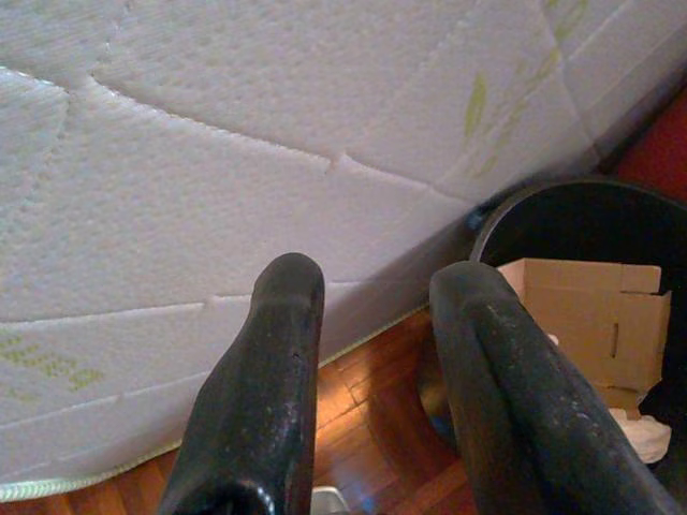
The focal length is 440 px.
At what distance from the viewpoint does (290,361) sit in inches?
2.52

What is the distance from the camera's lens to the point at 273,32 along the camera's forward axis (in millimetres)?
123

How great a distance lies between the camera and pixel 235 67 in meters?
0.125

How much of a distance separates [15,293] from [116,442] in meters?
0.278

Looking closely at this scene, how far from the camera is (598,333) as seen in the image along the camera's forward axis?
43.9cm

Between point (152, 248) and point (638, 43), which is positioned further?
point (638, 43)

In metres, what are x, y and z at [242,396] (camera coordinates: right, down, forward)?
(-0.014, 0.019, 0.058)

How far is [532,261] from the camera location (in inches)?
17.61

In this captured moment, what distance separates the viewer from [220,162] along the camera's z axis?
0.153 m

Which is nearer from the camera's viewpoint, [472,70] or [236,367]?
[236,367]

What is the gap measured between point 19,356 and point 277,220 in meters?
0.125

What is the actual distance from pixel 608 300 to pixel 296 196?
14.58 inches

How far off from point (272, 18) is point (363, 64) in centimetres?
4.2

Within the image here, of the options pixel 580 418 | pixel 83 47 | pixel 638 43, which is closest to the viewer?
pixel 580 418

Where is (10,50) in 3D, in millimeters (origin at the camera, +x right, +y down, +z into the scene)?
(-71, -43, 91)

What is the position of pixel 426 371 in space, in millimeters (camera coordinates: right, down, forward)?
(98, 146, 540)

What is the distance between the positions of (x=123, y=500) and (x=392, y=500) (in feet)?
1.035

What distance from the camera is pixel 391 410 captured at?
0.570m

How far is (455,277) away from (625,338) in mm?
427

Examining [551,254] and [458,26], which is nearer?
[458,26]

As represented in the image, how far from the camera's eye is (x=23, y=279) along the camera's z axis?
0.484 feet

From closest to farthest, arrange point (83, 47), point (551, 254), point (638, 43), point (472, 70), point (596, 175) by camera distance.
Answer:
point (83, 47) → point (472, 70) → point (638, 43) → point (596, 175) → point (551, 254)

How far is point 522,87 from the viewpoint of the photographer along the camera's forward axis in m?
0.235
